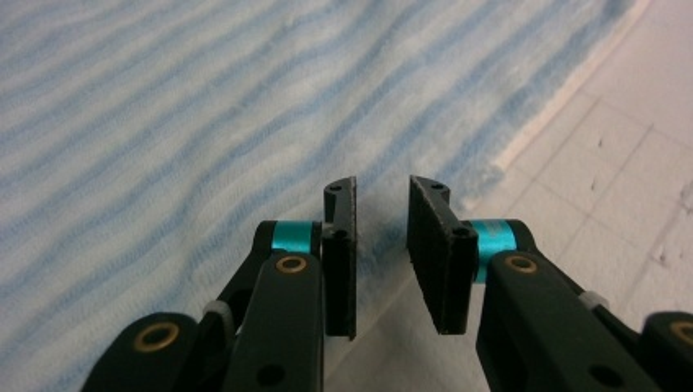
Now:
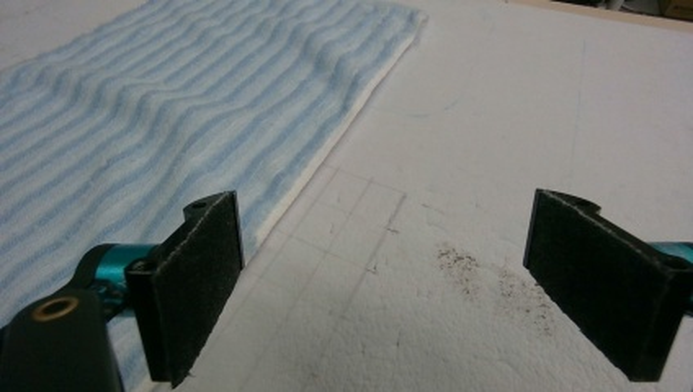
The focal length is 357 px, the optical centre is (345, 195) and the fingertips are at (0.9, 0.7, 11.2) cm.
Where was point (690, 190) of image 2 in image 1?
out of view
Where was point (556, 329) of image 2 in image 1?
out of view
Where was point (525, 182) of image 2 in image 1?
out of view
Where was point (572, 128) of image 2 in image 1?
out of view
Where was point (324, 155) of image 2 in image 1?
[585, 76]
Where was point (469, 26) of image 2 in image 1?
out of view
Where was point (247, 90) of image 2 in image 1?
out of view
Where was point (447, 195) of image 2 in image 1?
out of view
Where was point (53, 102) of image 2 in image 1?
out of view
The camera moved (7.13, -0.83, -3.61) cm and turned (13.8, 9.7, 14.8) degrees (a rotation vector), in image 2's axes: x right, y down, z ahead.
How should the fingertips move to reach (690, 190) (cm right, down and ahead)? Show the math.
Match in image 1: out of view, so can't triangulate
Depth: about 18.0 cm
Right of the camera: about 17.6 cm
Down from the camera: about -0.3 cm
Offset = (right, down, depth) - fingertips = (17.6, -0.3, 18.0) - (0.9, 0.7, 11.2) = (16.7, -1.0, 6.8) cm
Between the fingers? no
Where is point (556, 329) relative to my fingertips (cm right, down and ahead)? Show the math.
Match in image 1: out of view, so can't triangulate
Depth: about 13.7 cm
Right of the camera = (x - centre x) * depth / focal length = (556 - 345) * 13.7 / 357 = 8.1 cm
Down from the camera = (y - centre y) * depth / focal length = (329 - 195) * 13.7 / 357 = 5.1 cm
Offset = (right, down, depth) - fingertips = (8.1, 5.1, 13.7) - (0.9, 0.7, 11.2) = (7.2, 4.4, 2.5) cm
Between the fingers? no
